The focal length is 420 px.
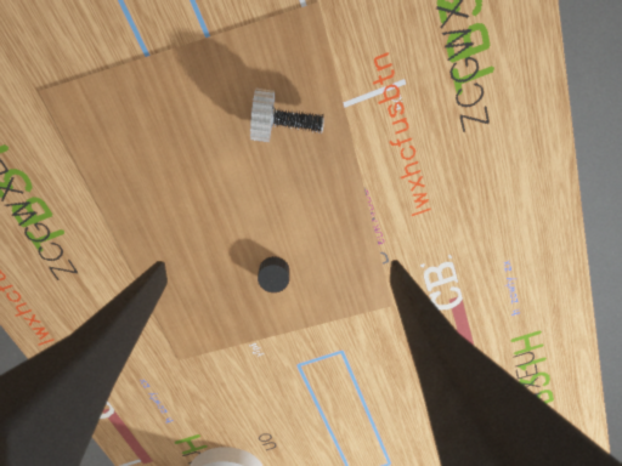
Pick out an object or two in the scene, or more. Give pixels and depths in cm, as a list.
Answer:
- bolt (270, 117): 30.2 cm
- cap (273, 274): 37.7 cm

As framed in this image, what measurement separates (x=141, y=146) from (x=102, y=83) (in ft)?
0.18

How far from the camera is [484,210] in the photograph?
379 millimetres

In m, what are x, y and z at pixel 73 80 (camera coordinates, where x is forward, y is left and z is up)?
(0.324, 0.183, 0.117)

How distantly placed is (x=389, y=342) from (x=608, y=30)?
43.95 inches

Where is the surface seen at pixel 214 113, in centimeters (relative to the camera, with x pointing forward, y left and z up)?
(33.7, 7.7, 9.6)

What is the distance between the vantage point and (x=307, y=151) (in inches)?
13.81

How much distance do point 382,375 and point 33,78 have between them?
41.7 cm

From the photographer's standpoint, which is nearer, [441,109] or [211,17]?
[211,17]

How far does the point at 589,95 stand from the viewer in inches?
44.49

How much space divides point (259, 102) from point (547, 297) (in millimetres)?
336

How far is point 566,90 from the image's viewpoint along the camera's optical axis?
340mm

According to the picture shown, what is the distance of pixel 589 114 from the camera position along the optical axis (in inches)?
45.30

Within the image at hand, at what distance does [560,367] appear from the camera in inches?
17.89

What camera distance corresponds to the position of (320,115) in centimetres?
31.7

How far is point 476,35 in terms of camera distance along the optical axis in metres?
0.32

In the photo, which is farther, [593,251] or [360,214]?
[593,251]

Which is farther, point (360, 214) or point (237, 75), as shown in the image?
point (360, 214)
